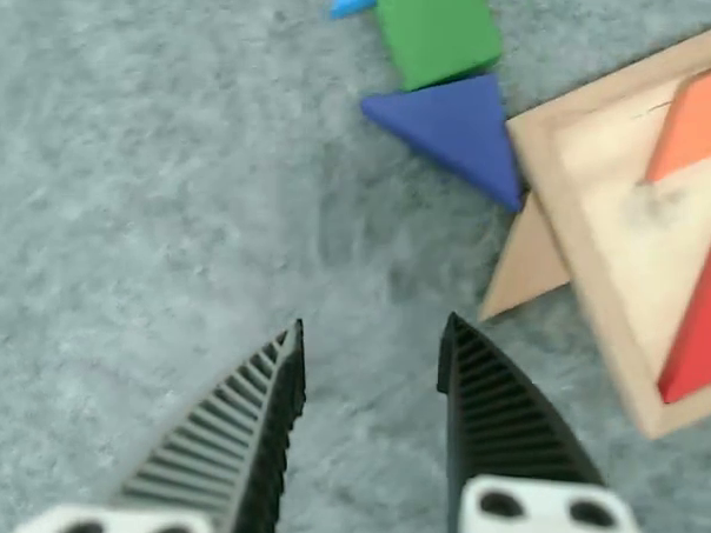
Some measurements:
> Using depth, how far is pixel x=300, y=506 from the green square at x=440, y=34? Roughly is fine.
roughly 0.18 m
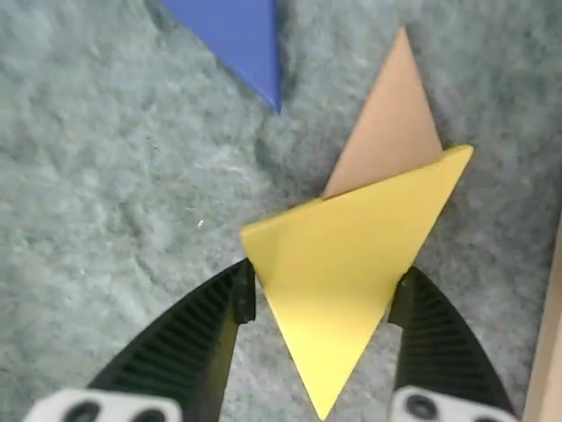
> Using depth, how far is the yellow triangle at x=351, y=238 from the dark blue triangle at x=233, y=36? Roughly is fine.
roughly 0.06 m
